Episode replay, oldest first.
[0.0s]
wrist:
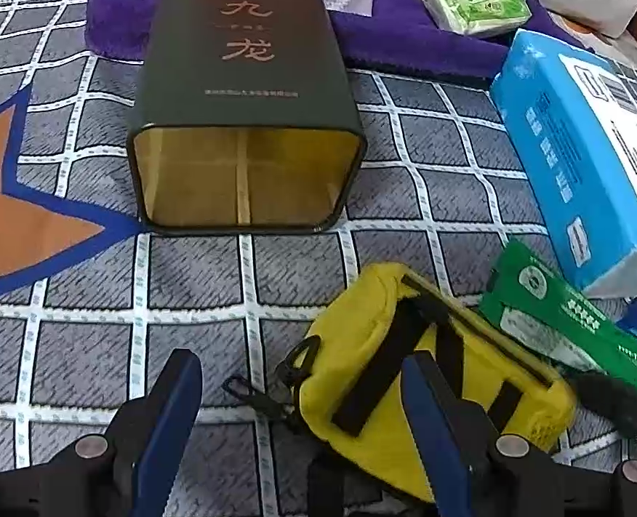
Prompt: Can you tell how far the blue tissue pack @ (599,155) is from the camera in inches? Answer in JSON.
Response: {"estimate_in": 7.3}

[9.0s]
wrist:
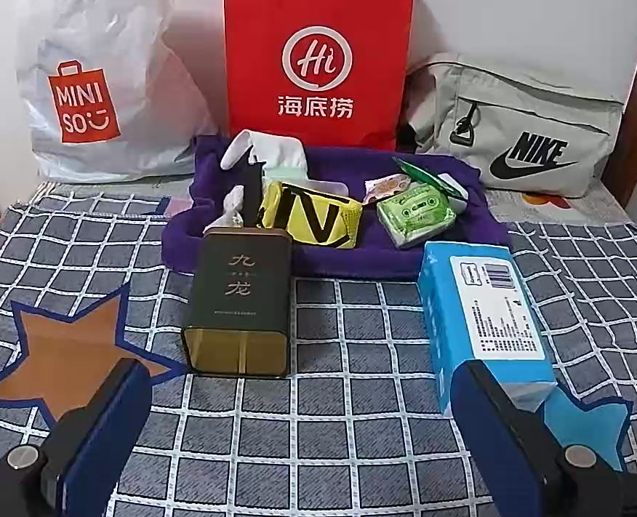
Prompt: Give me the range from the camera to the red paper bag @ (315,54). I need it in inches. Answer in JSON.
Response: {"estimate_in": 19.9}

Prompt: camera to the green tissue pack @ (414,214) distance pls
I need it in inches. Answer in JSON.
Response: {"estimate_in": 18.6}

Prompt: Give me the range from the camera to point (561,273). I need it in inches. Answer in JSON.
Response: {"estimate_in": 18.8}

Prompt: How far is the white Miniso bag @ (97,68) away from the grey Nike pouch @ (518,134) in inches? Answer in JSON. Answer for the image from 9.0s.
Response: {"estimate_in": 21.1}

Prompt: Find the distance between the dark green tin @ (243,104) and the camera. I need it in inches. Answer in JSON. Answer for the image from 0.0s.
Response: {"estimate_in": 5.3}

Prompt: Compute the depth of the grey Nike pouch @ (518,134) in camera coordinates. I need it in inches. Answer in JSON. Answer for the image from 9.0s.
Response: {"estimate_in": 21.8}

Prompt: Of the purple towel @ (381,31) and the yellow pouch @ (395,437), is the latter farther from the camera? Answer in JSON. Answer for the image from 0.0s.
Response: {"estimate": false}

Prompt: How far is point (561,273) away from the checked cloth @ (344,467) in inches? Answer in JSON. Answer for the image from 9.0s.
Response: {"estimate_in": 13.7}

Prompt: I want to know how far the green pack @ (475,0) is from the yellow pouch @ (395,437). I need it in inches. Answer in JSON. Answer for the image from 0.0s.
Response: {"estimate_in": 11.7}

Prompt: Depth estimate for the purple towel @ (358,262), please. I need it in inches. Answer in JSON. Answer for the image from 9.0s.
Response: {"estimate_in": 16.9}

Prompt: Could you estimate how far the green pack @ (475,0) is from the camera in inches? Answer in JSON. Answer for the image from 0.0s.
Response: {"estimate_in": 10.9}

